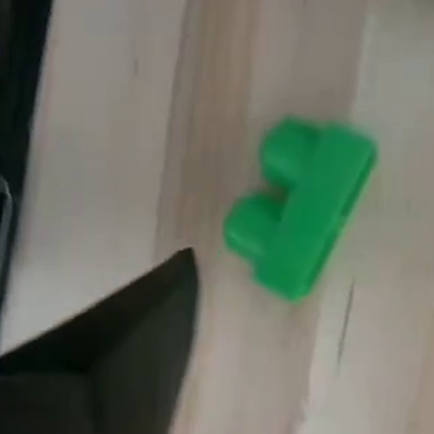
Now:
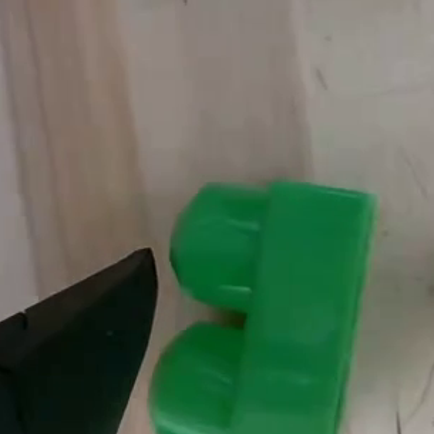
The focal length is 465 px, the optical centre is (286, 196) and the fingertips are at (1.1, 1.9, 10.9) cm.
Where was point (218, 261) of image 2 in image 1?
[288, 154]
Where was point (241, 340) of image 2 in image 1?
[286, 204]
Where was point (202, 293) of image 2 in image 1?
[272, 171]
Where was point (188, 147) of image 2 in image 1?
[280, 90]
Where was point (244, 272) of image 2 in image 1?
[296, 165]
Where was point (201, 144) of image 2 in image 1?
[288, 91]
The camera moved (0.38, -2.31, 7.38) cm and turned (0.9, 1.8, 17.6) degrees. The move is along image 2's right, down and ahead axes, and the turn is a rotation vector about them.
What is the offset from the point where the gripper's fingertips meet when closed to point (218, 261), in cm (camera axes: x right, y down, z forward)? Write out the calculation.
Same point in image 1: (288, 154)
Lens distortion: small
Corrected for the turn = (288, 154) rotated by (-0.9, -1.8, -17.6) degrees = (262, 165)
Parallax in y = 165 - 261 = -96 px
Pixels from centre = 165 - 196 = -31 px
Depth = (focal length * move down - pixels from centre * move ahead) / parallax = (465 * (-2.31) - (-31) * 7.38) / (-96) = (-1074.15 - (-228.78)) / (-96) = -845.37 / (-96) = 8.8 cm
Right of the camera = (x - centre x) * depth / focal length = (218 - 286) * 8.8 / 465 = -1.3 cm
Down from the camera = (y - centre y) * depth / focal length = (261 - 196) * 8.8 / 465 = 1.2 cm
From the fingertips = (right, down, depth) - fingertips = (-1.3, 1.2, 8.8) - (1.1, 1.9, 10.9) = (-2.4, -0.7, -2.1) cm
Between the fingers? maybe
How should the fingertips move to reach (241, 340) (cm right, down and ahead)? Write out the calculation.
Same point in image 1: (286, 204)
Lens distortion: small
Corrected for the turn = (286, 204) rotated by (-0.9, -1.8, -17.6) degrees = (275, 213)
Parallax in y = 213 - 340 = -127 px
Pixels from centre = 213 - 196 = 17 px
Depth = (focal length * move down - pixels from centre * move ahead) / parallax = (465 * (-2.31) - 17 * 7.38) / (-127) = (-1074.15 - 125.46) / (-127) = -1199.61 / (-127) = 9.4 cm
Right of the camera = (x - centre x) * depth / focal length = (241 - 286) * 9.4 / 465 = -0.9 cm
Down from the camera = (y - centre y) * depth / focal length = (340 - 196) * 9.4 / 465 = 2.9 cm
From the fingertips = (right, down, depth) - fingertips = (-0.9, 2.9, 9.4) - (1.1, 1.9, 10.9) = (-2.0, 1.0, -1.5) cm
Between the fingers? yes
